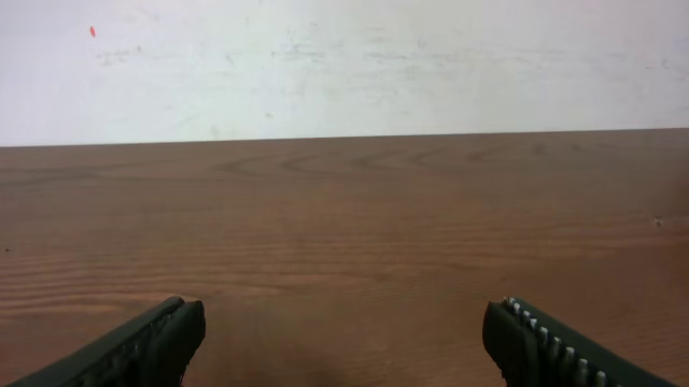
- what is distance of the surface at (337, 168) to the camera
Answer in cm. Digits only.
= 53
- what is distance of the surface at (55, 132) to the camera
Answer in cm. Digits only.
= 53
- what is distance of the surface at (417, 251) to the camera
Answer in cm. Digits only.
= 38
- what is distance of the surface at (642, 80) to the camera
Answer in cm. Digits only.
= 68
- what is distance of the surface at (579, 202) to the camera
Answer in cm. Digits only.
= 48
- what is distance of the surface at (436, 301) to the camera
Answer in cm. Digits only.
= 32
